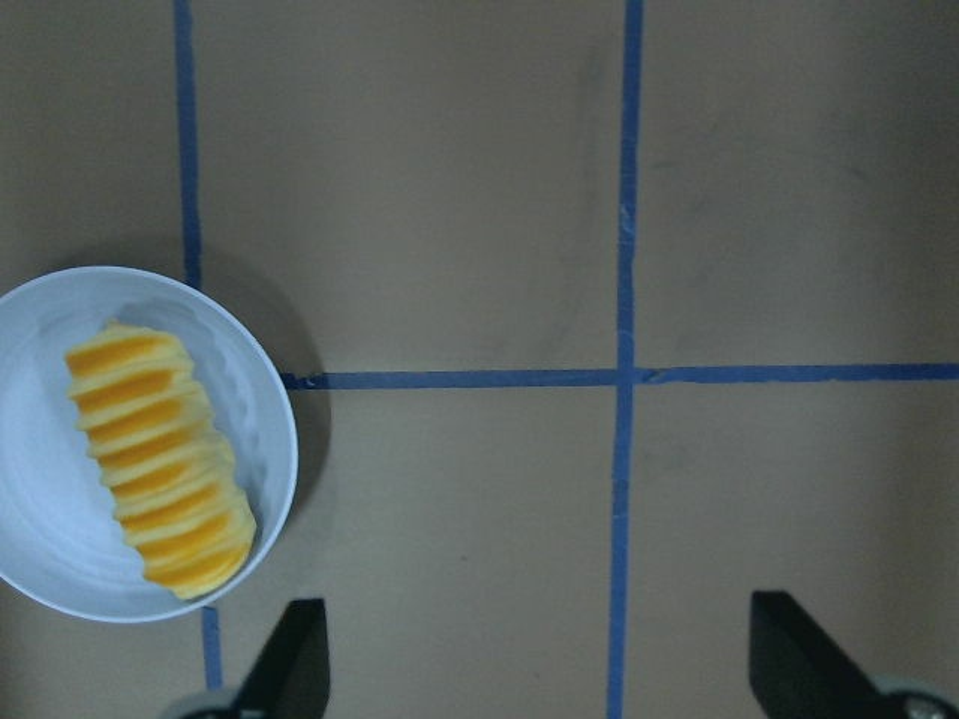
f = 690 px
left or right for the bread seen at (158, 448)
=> Looks like left.
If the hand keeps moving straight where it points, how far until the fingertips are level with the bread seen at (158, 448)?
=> 20.2 centimetres or so.
